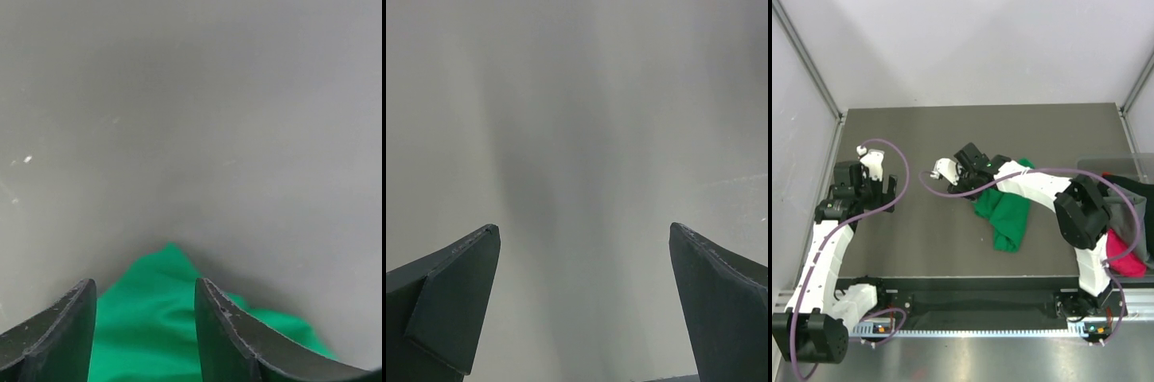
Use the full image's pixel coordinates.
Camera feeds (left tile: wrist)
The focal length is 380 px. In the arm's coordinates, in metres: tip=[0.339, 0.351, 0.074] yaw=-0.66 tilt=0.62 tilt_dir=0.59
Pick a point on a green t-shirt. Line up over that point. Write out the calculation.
Green t-shirt: at (144, 367)
Where the gripper would land: (123, 244)
Gap right in the image ≈ 0.009 m
Gap up in the image ≈ -0.067 m
Image right, in the arm's axes = (cos(yaw), sin(yaw)) = (cos(-0.66), sin(-0.66)) = (0.790, -0.613)
Image up, in the arm's axes = (-sin(yaw), cos(yaw)) = (0.613, 0.790)
Move = gap right · image right + gap up · image up = 0.009 · (0.790, -0.613) + (-0.067) · (0.613, 0.790) = (-0.034, -0.058) m
New position = tip + move = (0.339, 0.351) + (-0.034, -0.058) = (0.305, 0.293) m
Length of the move = √((-0.034)² + (-0.058)²) = 0.067 m
Lined up to begin with (within 0.02 m)? 0.067 ≥ 0.02, so no
